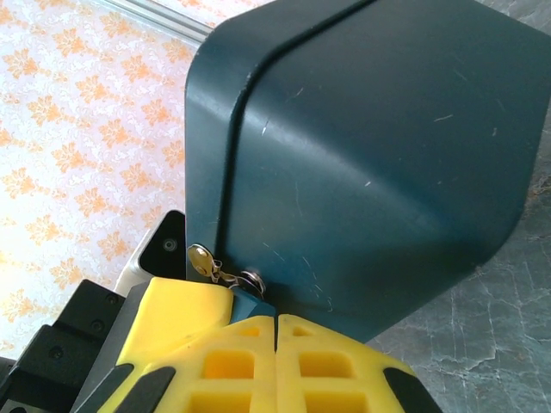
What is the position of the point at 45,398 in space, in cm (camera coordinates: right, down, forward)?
(-9.6, 8.0, 13.7)

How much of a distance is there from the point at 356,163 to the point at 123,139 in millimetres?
701

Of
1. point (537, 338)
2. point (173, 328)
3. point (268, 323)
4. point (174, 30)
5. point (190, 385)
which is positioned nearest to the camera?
point (190, 385)

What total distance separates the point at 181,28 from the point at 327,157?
2.464 feet

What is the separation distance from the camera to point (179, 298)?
12.1 cm

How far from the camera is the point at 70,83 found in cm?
64.3

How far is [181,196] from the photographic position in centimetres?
70.9

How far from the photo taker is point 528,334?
0.474ft

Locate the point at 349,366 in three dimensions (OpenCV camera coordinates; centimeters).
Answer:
(1.4, 3.3, 6.9)

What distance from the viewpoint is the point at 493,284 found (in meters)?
0.165

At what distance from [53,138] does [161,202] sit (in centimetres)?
22.9

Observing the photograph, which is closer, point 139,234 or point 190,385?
point 190,385

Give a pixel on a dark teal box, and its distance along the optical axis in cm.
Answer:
[362,155], 6.7 cm

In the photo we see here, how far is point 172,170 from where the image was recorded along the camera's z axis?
0.705m

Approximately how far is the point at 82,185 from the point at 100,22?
0.326m

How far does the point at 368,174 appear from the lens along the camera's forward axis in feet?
0.217

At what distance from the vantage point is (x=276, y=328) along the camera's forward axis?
8.1cm

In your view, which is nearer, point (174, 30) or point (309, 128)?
point (309, 128)
